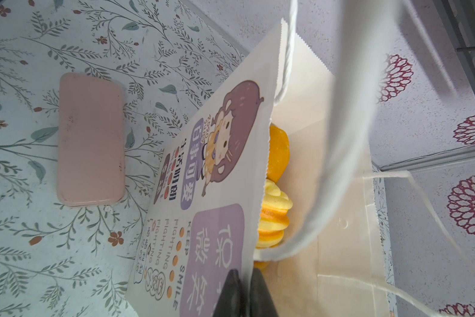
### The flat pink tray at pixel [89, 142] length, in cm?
Looks like 16.3 cm.

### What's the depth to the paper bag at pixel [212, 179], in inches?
I'd estimate 5.7 in.

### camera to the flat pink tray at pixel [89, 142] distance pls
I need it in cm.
About 26.0 cm.

